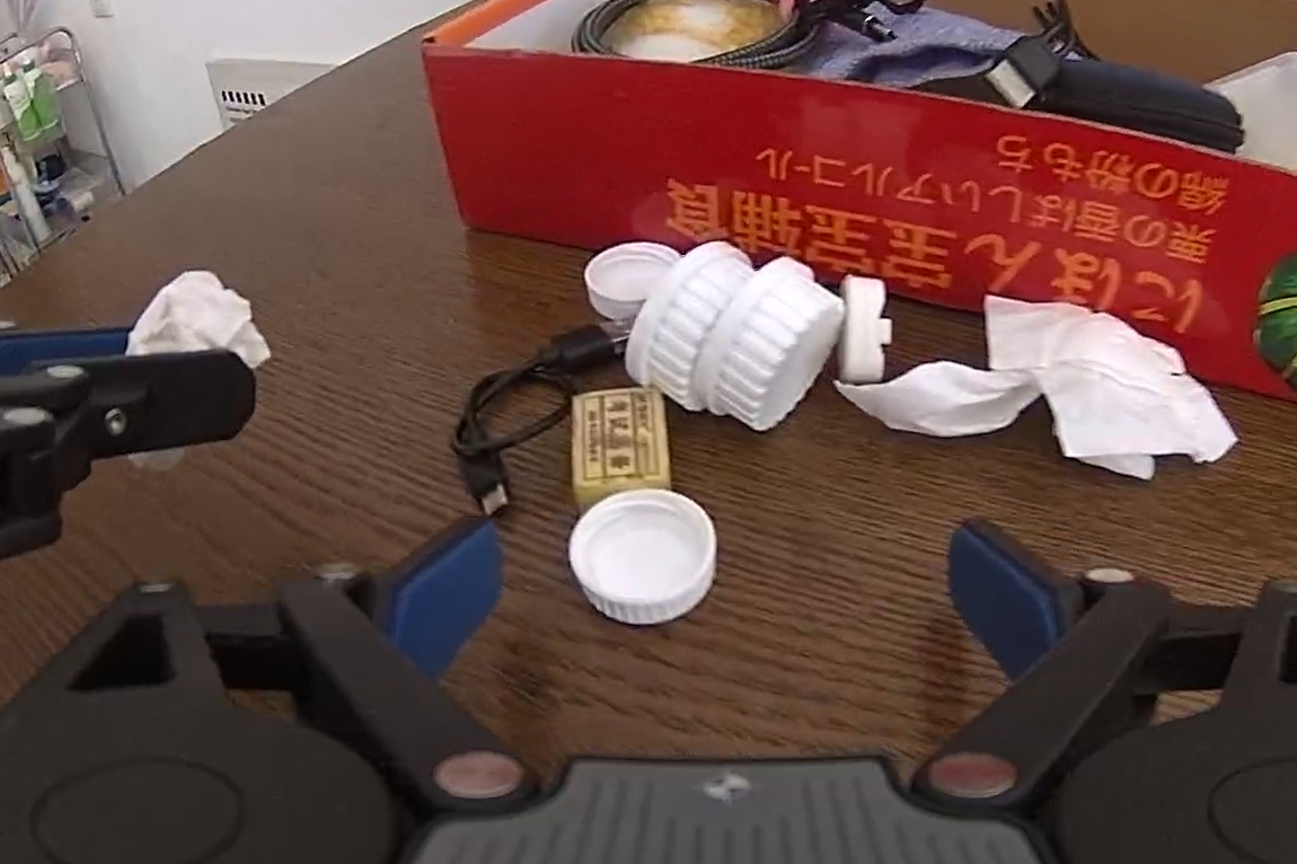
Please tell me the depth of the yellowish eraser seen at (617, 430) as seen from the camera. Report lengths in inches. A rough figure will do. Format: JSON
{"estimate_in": 8}

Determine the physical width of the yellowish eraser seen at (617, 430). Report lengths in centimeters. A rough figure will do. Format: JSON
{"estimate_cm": 2}

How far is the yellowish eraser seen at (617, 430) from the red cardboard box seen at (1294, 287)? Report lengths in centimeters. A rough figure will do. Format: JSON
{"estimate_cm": 18}

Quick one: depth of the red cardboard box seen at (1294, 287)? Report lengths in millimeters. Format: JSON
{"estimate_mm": 182}

